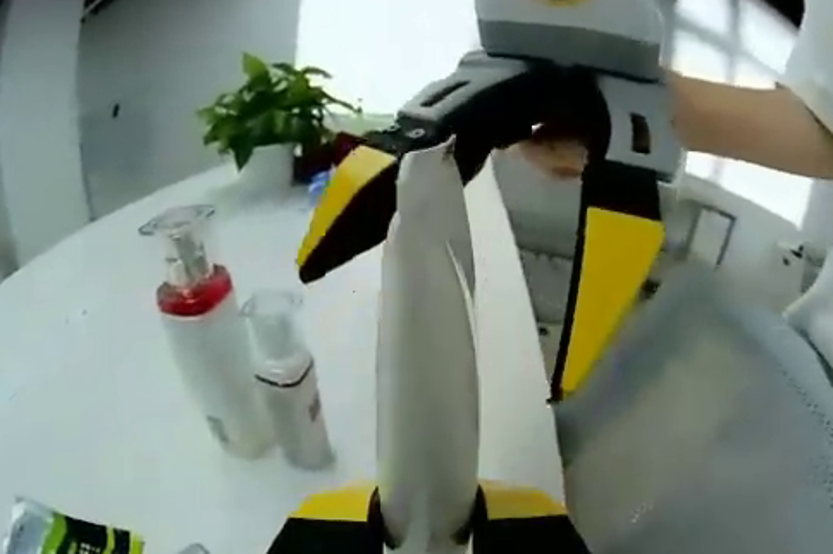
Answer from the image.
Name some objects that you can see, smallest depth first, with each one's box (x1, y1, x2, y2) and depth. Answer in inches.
1. clear plastic bottle: [141, 205, 272, 458]; 6.5 in
2. clear plastic bottle: [243, 291, 334, 470]; 6.9 in
3. green potted plant: [198, 53, 360, 184]; 26.3 in

